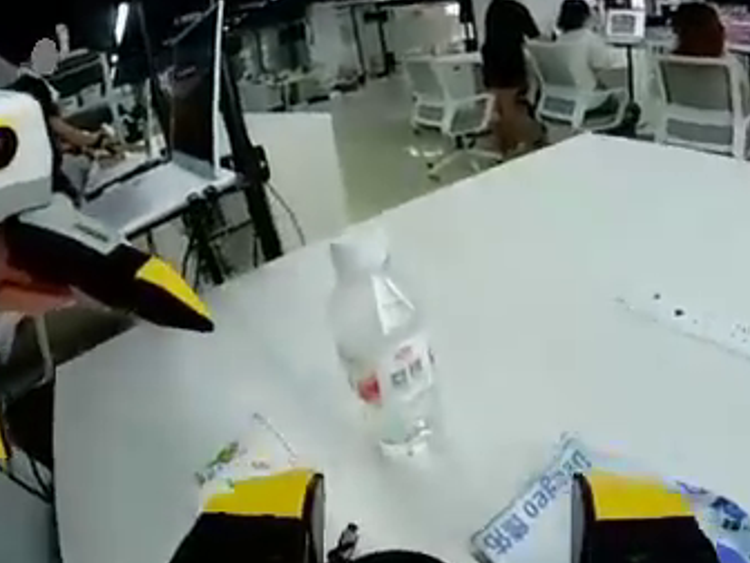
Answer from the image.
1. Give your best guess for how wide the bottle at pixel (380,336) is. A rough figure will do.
5 cm
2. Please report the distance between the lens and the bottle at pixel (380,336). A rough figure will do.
27 cm
